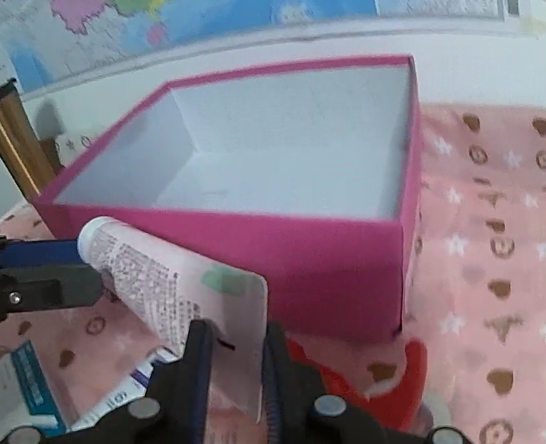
Q1. Out of point (523,34) and point (319,398), which is closer in? Format: JSON
A1. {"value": "point (319,398)"}

Q2. Can you see whether point (424,358) or point (418,50) is farther from the camera? Format: JSON
A2. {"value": "point (418,50)"}

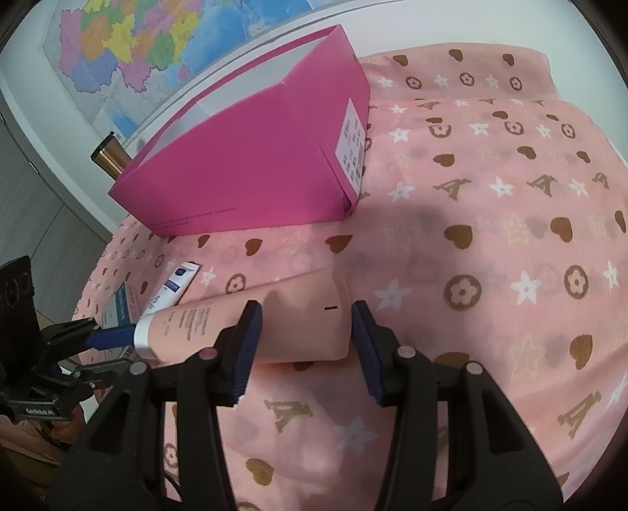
Q3. Out of point (376,90) and point (426,333), which is closer in? Format: JSON
A3. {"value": "point (426,333)"}

Q4. Can you see whether point (250,450) or point (123,312) is farther from the camera? Format: JSON
A4. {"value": "point (123,312)"}

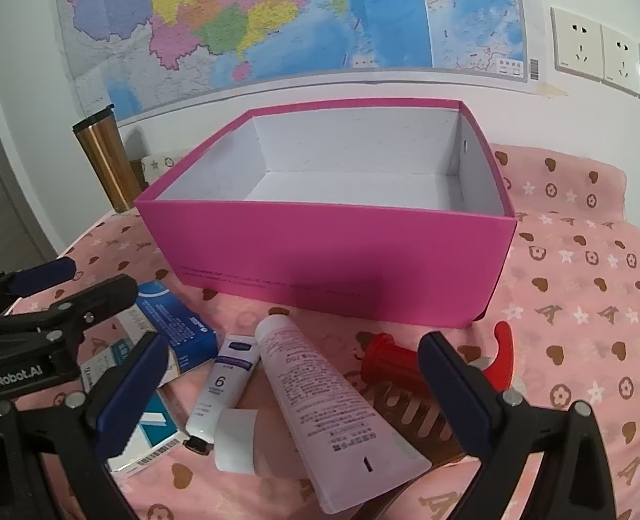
Q5. Out of point (182,131) and point (323,240), which is closer in? Format: JSON
A5. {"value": "point (323,240)"}

Q6. Can you see whether point (457,62) or point (445,224) is farther from the camera? Format: JSON
A6. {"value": "point (457,62)"}

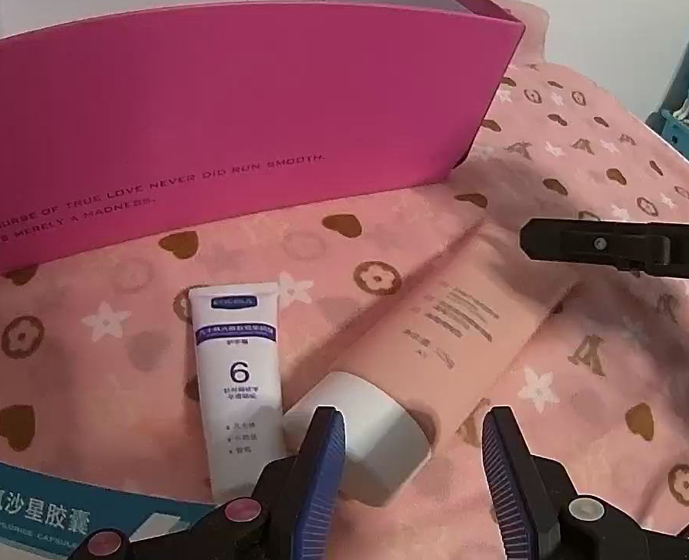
Q7. Out of point (423,343) and point (227,189), which is closer in? Format: JSON
A7. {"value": "point (423,343)"}

Q8. Can you see whether point (543,55) or point (314,284) is farther from the camera? Format: JSON
A8. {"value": "point (543,55)"}

